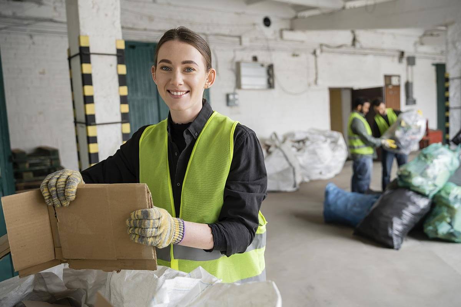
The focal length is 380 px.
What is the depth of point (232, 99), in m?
7.430
